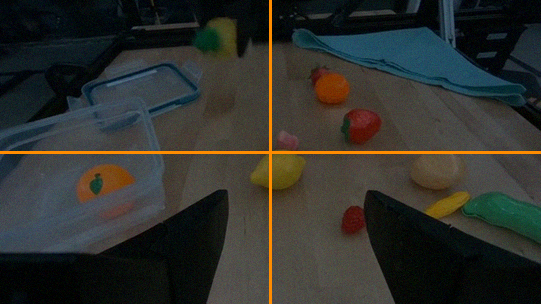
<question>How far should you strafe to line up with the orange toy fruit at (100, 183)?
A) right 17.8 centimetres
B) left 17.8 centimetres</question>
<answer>B</answer>
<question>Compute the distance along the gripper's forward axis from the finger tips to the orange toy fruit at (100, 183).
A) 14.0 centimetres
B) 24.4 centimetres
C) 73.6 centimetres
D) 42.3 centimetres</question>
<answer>A</answer>
